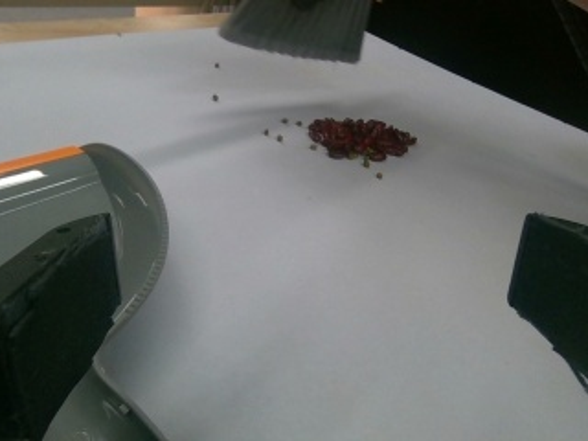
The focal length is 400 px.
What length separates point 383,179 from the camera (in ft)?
1.02

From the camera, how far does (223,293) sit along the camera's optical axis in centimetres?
19.2

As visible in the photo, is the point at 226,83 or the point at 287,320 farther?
the point at 226,83

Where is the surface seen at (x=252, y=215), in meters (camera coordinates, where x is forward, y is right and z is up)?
(0.240, -0.025, 0.003)

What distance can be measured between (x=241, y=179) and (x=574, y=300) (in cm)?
21.1

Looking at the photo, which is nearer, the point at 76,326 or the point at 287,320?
the point at 76,326

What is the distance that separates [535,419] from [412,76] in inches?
17.64

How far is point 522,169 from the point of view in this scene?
1.280ft

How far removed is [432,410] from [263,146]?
0.679 ft

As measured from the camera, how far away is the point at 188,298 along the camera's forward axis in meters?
0.18

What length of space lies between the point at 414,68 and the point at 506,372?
46.7cm

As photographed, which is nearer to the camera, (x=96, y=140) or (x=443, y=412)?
(x=443, y=412)

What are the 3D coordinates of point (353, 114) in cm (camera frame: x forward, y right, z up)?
(38.8, 5.7, 10.2)

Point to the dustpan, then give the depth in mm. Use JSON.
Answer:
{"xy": [0, 210], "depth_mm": 188}

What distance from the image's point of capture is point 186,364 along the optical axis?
0.16 m

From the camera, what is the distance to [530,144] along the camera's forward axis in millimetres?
449

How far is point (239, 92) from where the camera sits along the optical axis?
0.36 metres

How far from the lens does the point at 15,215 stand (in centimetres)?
18.9
